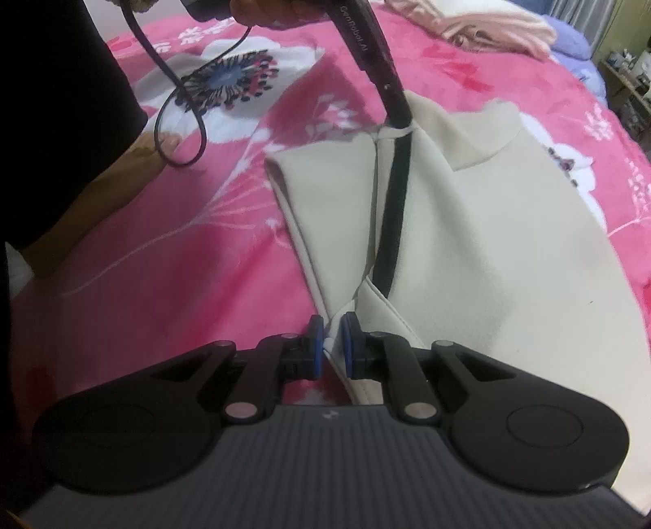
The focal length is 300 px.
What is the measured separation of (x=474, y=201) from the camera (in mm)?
187

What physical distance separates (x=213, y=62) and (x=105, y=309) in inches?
12.47

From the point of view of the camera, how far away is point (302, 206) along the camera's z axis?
210 mm

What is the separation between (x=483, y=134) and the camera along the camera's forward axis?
23.0 centimetres

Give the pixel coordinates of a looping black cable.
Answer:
(178,121)

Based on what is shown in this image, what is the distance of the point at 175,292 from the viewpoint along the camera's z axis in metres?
0.187

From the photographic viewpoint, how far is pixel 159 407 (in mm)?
53

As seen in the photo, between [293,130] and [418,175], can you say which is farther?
[293,130]

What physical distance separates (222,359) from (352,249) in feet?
0.436

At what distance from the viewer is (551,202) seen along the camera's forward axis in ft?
0.672

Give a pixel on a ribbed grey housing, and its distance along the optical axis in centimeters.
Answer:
(325, 467), 4.3 centimeters

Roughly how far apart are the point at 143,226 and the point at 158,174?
2.18 inches

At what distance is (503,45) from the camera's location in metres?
0.409

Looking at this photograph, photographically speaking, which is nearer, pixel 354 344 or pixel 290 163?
pixel 354 344

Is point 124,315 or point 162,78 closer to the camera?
point 124,315

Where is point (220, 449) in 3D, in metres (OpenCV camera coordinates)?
(-0.020, 0.036, 0.045)

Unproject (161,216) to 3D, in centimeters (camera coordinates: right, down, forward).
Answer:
(-13.4, -3.0, 21.4)

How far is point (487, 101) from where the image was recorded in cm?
32.7

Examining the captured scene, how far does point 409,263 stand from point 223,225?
0.433 ft
